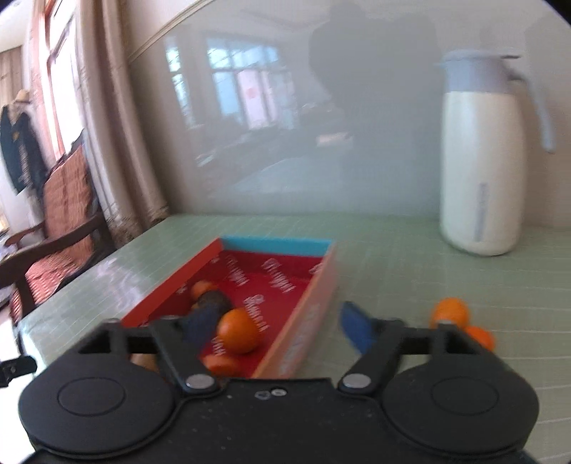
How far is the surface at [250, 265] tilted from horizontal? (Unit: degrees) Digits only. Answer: 83
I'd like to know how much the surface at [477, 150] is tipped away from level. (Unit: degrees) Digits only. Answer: 82
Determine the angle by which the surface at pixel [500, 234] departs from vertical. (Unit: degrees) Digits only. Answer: 3
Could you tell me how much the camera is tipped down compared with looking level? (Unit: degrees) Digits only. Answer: 25
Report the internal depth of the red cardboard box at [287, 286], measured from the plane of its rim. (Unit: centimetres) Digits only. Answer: 5.4
